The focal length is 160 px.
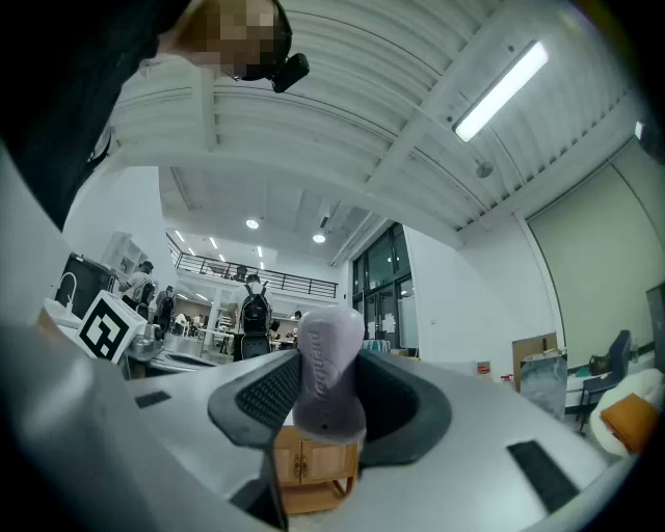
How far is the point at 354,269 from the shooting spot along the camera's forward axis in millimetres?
6878

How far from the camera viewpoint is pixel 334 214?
535.7 cm

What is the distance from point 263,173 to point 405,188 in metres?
1.65

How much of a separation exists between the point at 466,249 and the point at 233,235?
7.67 meters

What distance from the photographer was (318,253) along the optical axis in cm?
722.7

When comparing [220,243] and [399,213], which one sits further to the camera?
[220,243]

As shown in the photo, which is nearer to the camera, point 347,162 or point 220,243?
point 347,162

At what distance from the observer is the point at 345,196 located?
165.5 centimetres

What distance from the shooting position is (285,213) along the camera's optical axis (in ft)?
18.40

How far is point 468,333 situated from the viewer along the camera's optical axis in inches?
73.46

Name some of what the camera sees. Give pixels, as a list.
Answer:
- soap (327,368)

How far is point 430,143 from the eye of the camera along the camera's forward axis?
3.816 ft

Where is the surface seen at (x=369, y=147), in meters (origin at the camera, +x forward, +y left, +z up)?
(1.304, -0.360, 1.239)

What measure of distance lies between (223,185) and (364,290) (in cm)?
611.9

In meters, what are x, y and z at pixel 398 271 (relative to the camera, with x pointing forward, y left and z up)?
(4.095, -1.780, -0.012)

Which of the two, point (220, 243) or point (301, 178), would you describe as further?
point (220, 243)

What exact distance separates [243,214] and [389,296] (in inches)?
239.19

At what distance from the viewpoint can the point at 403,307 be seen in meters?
3.77
